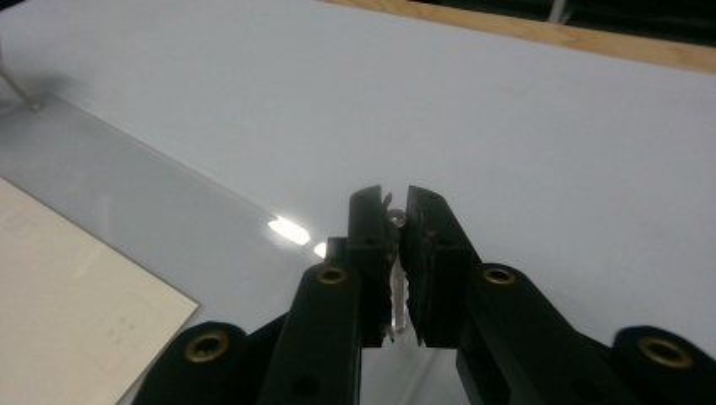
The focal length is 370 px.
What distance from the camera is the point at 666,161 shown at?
0.178 meters

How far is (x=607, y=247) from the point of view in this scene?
0.499ft

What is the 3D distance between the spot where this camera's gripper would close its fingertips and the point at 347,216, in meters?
0.066

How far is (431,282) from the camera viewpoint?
0.077 metres

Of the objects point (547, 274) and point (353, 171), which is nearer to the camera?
point (547, 274)

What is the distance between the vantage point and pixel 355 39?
28.8 cm

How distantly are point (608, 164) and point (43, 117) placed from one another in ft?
1.198

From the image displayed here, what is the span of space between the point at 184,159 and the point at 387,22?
195mm

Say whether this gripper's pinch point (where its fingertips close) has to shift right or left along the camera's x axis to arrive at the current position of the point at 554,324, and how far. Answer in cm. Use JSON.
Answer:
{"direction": "right", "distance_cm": 2.3}

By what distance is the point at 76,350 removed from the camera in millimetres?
149

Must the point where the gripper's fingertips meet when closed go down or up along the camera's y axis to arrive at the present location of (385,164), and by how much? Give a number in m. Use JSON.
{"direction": "up", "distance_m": 0.027}

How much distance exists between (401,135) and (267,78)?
117mm

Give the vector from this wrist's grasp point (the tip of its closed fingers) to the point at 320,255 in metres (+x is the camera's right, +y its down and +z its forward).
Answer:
(-0.026, 0.017, 0.053)

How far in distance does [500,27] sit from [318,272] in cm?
30.7

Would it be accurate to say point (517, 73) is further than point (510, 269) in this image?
Yes

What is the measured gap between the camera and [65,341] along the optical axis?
152 mm

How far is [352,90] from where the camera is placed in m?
0.245

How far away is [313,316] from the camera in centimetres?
6.1

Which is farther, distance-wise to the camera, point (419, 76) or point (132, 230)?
point (419, 76)

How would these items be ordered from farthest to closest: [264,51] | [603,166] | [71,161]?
[264,51], [71,161], [603,166]

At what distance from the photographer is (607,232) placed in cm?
15.7

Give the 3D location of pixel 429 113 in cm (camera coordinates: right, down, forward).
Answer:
(4.3, -5.3, 22.0)

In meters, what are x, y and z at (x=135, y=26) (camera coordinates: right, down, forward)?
(-0.215, -0.171, 0.354)

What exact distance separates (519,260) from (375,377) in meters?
0.075

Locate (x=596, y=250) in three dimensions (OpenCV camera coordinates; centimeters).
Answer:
(10.0, 2.0, 15.2)

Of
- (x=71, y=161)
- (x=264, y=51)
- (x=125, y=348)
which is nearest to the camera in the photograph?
(x=125, y=348)

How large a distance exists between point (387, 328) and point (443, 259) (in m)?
0.022
